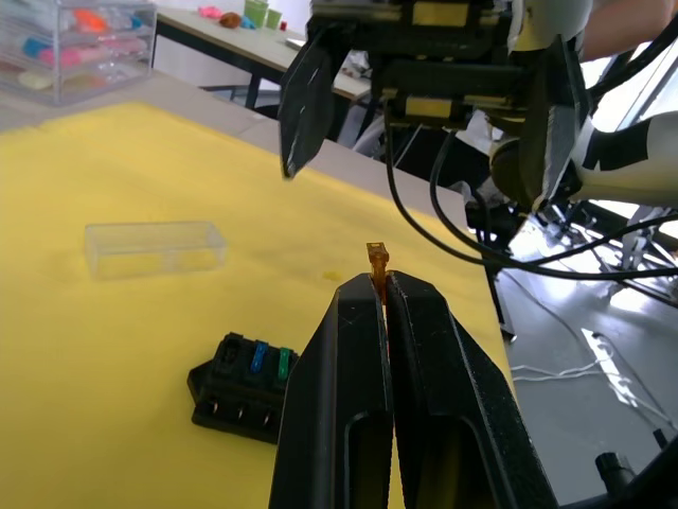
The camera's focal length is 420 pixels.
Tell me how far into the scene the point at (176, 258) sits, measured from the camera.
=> 30.7 centimetres
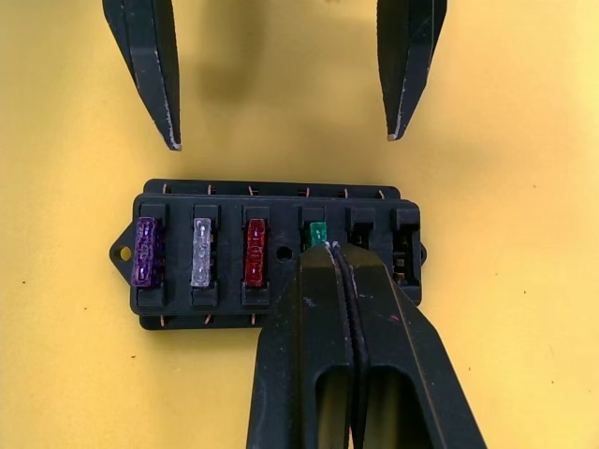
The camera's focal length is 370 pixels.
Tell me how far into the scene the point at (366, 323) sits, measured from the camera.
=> 6.3 centimetres
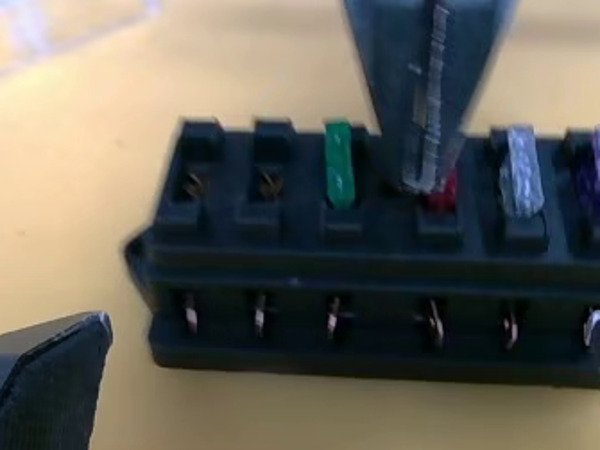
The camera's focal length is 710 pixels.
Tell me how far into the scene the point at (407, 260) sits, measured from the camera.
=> 12.8 centimetres
